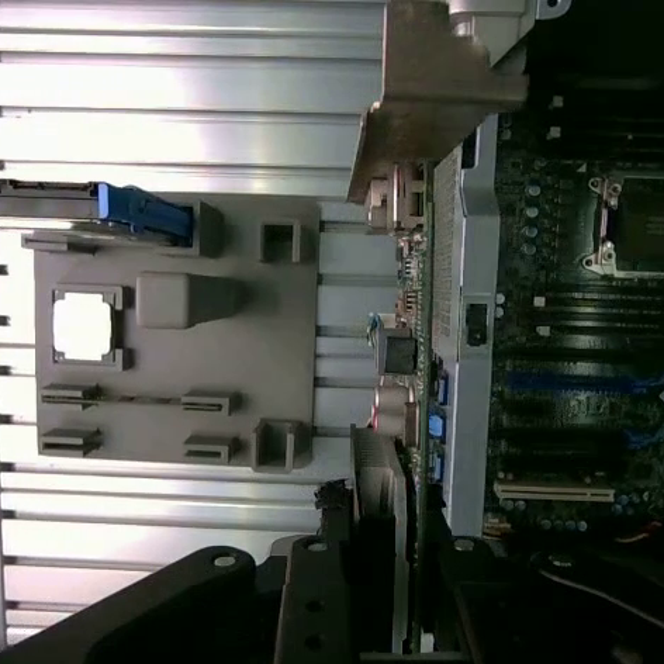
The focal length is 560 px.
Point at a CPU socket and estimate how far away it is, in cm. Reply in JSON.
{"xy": [654, 218], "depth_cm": 39.1}
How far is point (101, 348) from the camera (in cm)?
41.1
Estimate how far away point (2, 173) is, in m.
0.425
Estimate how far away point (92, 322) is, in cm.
41.0
